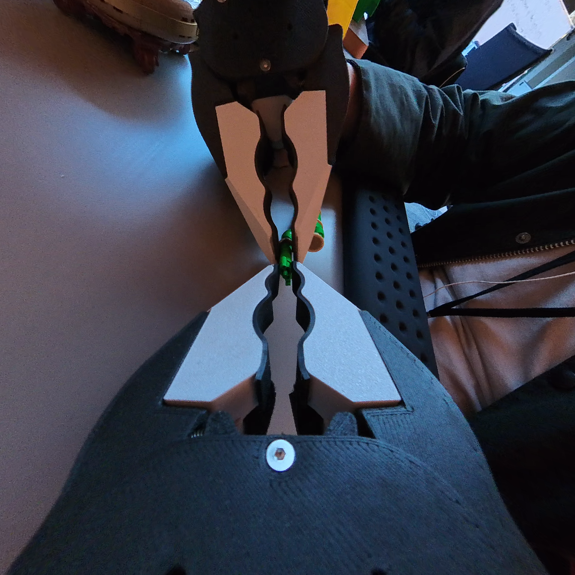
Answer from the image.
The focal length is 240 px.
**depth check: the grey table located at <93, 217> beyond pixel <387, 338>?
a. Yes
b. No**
a

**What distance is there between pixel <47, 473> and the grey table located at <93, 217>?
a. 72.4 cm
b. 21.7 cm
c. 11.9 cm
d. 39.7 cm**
c

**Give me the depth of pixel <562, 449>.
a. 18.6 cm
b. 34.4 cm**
a

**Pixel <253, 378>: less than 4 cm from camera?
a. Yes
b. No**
b

